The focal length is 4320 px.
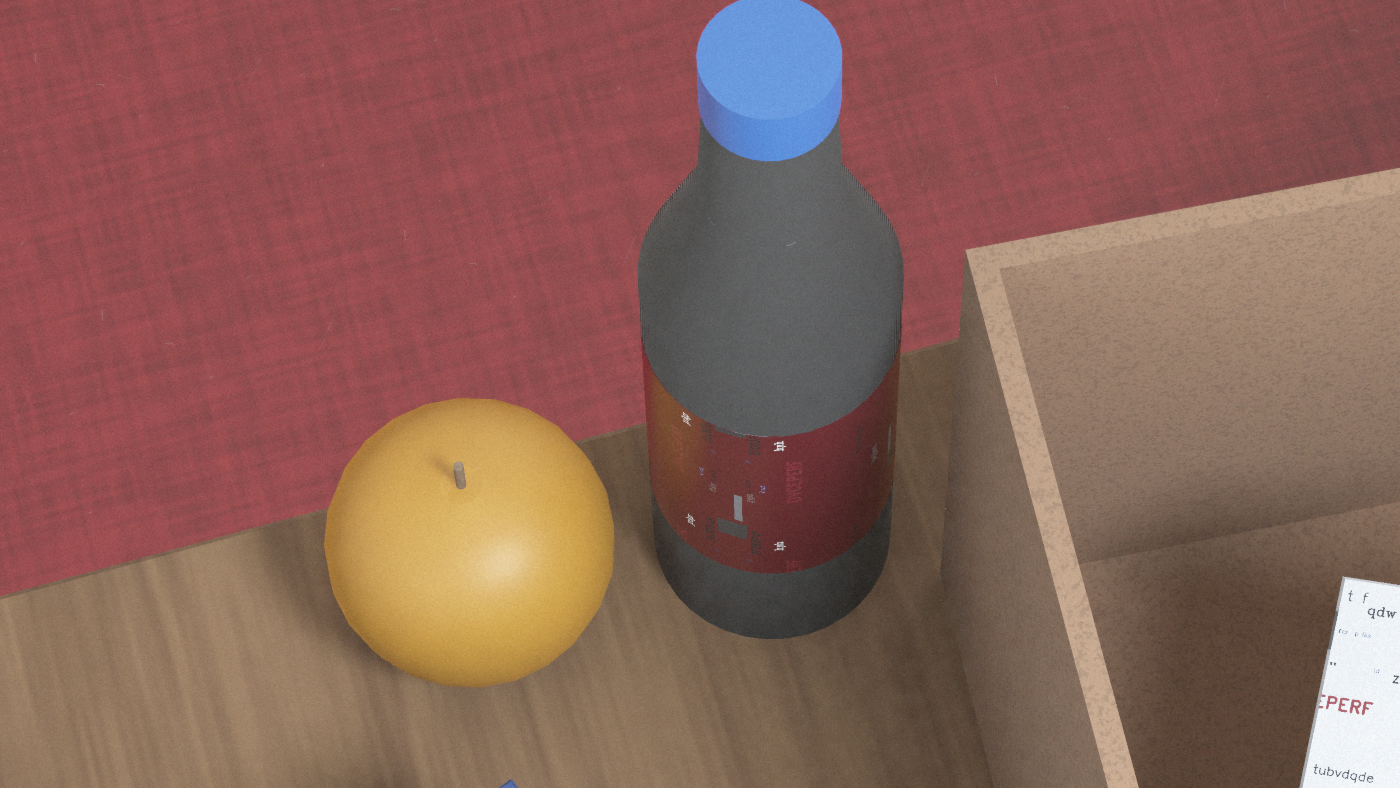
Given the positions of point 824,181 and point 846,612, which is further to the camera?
point 846,612

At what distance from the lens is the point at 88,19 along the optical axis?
2176mm

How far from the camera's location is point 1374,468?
1.070 meters

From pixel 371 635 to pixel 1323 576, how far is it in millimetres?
239

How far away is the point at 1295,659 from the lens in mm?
1073

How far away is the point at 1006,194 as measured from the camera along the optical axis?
2.121 meters

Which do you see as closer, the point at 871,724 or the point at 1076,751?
the point at 1076,751

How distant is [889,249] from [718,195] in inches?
2.33

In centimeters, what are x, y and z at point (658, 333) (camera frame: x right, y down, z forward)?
(-0.9, -1.4, 96.4)

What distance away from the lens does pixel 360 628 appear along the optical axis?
41.17 inches

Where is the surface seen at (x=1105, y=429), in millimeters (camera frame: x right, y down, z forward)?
(96, 8, 1018)

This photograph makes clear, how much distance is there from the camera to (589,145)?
213.8 centimetres

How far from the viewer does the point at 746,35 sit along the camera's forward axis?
0.890m

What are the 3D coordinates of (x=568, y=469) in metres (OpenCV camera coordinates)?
(-0.032, 0.018, 1.041)

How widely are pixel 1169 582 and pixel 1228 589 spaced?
0.015m

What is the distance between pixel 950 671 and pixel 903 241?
1.045m

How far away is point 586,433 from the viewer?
206.6 cm

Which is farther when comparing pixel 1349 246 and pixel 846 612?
pixel 846 612

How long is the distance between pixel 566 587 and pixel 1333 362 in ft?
0.622

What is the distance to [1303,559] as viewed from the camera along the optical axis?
42.71 inches

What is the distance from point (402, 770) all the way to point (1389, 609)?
259mm
